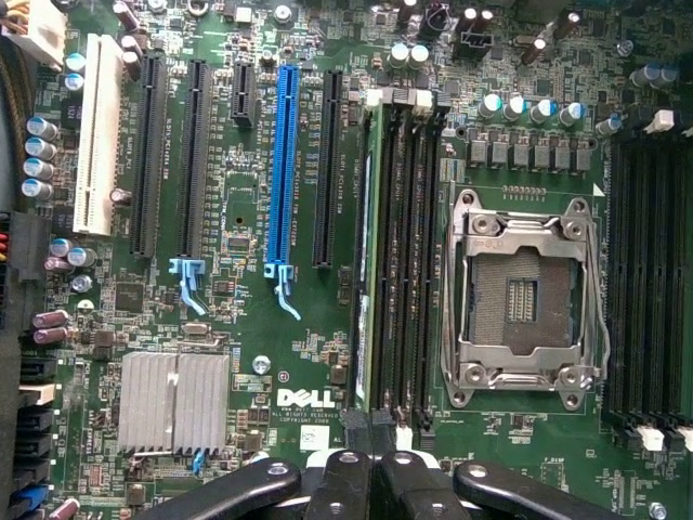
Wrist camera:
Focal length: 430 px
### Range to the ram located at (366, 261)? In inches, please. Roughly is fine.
About 7 in

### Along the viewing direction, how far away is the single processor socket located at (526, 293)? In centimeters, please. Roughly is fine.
About 21 cm

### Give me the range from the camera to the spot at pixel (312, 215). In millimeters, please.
About 202 mm

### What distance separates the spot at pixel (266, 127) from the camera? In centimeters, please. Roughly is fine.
About 20 cm

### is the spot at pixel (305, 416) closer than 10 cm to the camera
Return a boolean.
False

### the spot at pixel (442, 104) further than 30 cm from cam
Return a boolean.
False

